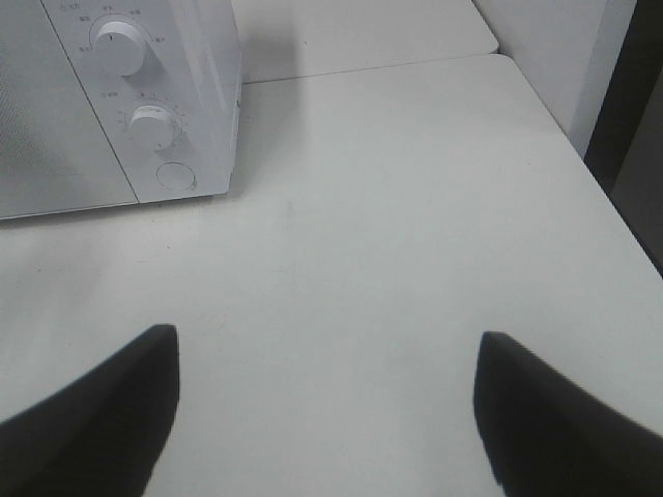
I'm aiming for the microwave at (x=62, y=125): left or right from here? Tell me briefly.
Left, judging by the image.
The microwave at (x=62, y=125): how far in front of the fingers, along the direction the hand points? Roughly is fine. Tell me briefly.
The microwave at (x=62, y=125): 36 centimeters.
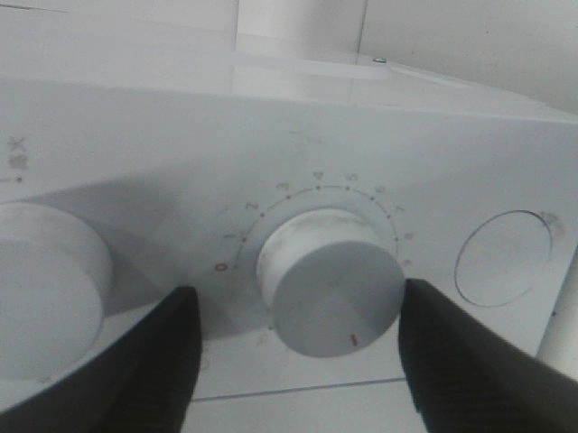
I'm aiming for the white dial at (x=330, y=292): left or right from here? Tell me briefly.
Right, judging by the image.
